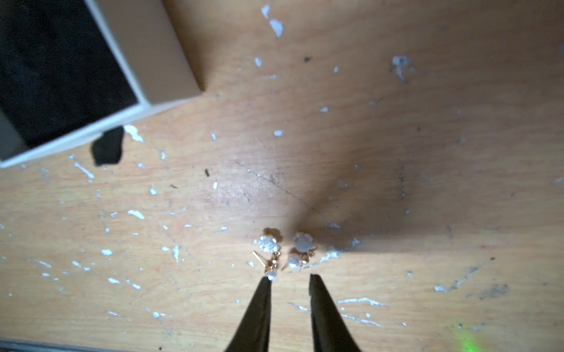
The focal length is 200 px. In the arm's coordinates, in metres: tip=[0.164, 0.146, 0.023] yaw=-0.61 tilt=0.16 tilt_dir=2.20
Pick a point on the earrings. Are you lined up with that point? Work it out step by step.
Earrings: at (268, 243)
Spot straight below the gripper: (289, 260)
Error right in the image ≈ -0.012 m
Error up in the image ≈ 0.010 m
Image right, in the arm's axes = (cos(yaw), sin(yaw)) = (cos(-0.61), sin(-0.61)) = (0.820, -0.573)
Image up, in the arm's axes = (-sin(yaw), cos(yaw)) = (0.573, 0.820)
Move = error right × image right + error up × image up = -0.012 × (0.820, -0.573) + 0.010 × (0.573, 0.820) = (-0.004, 0.015) m
Target = tip + move = (0.164, 0.146) + (-0.004, 0.015) = (0.160, 0.161) m
Distance to move = √((-0.004)² + 0.015²) = 0.016 m
Lined up (within 0.02 m)? 0.016 < 0.02, so yes
